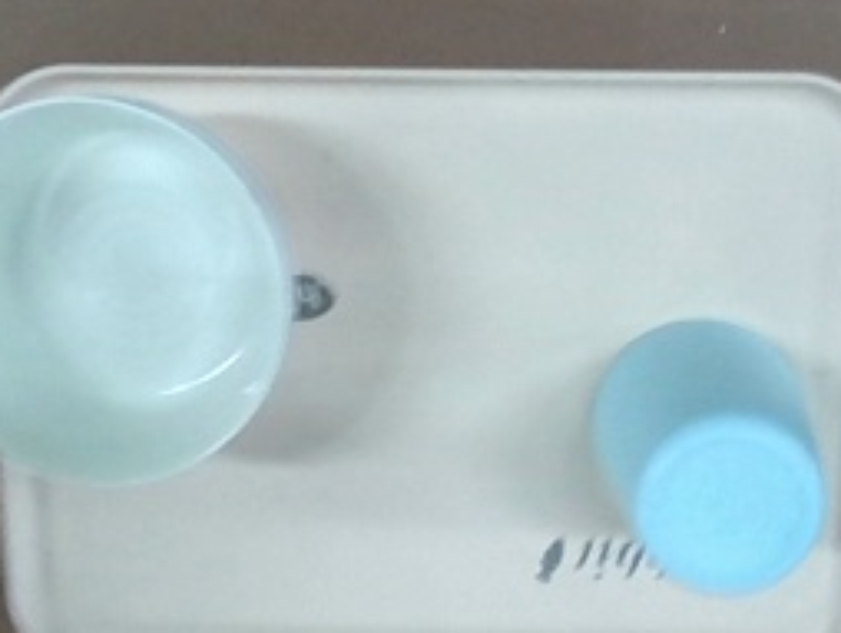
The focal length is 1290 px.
- In this image, is the light blue cup at (706,459) narrower than 10 cm? Reply YES or NO.
- YES.
